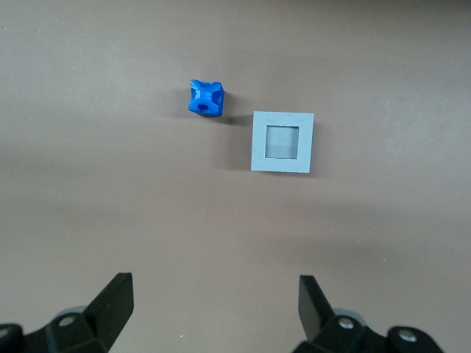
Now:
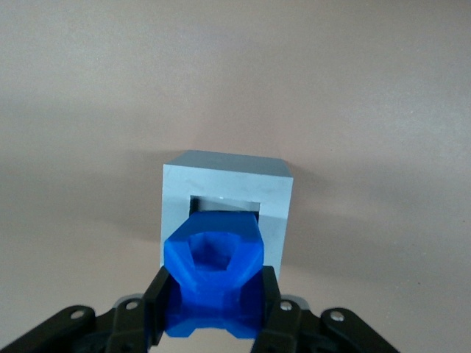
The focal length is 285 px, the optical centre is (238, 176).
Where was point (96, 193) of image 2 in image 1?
[200, 143]
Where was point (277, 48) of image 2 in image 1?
[297, 58]
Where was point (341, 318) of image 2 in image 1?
on the gripper
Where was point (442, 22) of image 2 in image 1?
[378, 40]
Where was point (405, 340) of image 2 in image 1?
[382, 220]
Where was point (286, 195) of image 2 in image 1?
[311, 122]
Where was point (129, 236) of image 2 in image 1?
[219, 167]
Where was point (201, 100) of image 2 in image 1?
[259, 87]
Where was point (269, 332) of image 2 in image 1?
on the gripper
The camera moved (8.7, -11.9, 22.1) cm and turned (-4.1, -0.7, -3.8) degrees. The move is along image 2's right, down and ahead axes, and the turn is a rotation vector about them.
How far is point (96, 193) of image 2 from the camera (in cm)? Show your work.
In image 1: (200, 143)
Lens distortion: small
Corrected for the turn = (200, 143) rotated by (4.1, 0.7, 3.8) degrees = (206, 120)
Parallax in x = 206 − 96 = 110 px
Pixels from centre = 206 − 238 = -32 px
Depth = (focal length × move right − pixels from centre × move ahead) / parallax = (285 × 8.7 − (-32) × 22.1) / 110 = (2479.5 − (-707.2)) / 110 = 3186.7 / 110 = 29.0 cm
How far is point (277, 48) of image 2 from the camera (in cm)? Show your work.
In image 1: (297, 58)
Lens distortion: small
Corrected for the turn = (297, 58) rotated by (4.1, 0.7, 3.8) degrees = (311, 37)
Parallax in x = 311 − 277 = 34 px
Pixels from centre = 311 − 238 = 73 px
Depth = (focal length × move right − pixels from centre × move ahead) / parallax = (285 × 8.7 − 73 × 22.1) / 34 = (2479.5 − 1613.3) / 34 = 866.2 / 34 = 25.5 cm
